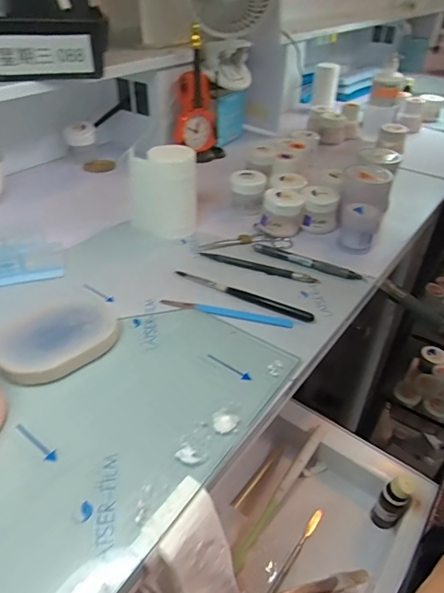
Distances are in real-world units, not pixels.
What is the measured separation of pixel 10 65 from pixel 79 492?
0.486m

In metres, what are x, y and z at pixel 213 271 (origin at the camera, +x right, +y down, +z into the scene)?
(-0.010, -0.028, 0.494)

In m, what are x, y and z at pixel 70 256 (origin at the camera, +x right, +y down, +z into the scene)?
(-0.179, -0.048, 0.513)

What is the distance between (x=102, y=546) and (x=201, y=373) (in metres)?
0.151

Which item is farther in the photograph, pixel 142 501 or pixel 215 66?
pixel 215 66

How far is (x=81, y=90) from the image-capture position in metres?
0.781

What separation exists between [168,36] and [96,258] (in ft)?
1.447

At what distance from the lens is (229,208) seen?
0.621 metres

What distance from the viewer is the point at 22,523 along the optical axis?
27.7 centimetres

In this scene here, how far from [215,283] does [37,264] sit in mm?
205

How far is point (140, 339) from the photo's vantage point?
1.340 feet

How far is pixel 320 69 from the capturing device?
1.013 m

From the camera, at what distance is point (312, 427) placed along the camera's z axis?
50.1cm

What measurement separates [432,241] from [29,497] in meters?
0.787

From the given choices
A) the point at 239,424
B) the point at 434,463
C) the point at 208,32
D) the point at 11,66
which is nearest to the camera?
the point at 239,424

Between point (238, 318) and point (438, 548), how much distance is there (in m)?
0.244

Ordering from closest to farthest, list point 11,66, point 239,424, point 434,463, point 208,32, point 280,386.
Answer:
point 239,424 → point 280,386 → point 11,66 → point 208,32 → point 434,463

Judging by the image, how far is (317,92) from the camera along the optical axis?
105.4 cm

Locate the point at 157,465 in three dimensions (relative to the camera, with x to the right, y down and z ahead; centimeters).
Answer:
(-4.6, 11.9, 30.6)

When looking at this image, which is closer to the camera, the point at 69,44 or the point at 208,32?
the point at 69,44

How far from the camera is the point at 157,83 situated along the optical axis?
726mm

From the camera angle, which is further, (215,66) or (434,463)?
(434,463)

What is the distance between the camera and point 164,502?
28.6 cm
